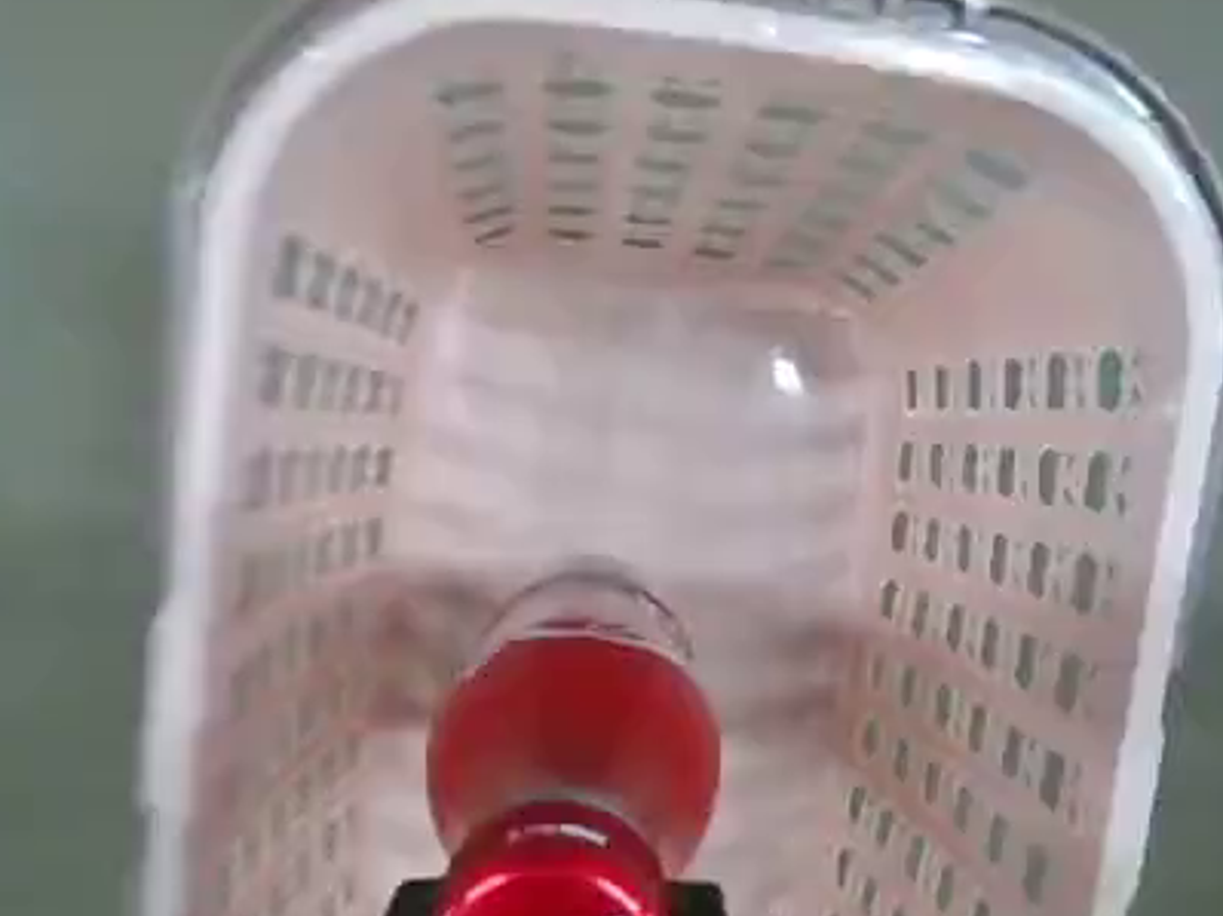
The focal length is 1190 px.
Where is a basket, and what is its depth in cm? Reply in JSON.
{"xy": [801, 289], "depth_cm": 37.7}
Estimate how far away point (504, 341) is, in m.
0.379
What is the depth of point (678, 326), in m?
0.383
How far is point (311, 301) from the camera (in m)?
0.258
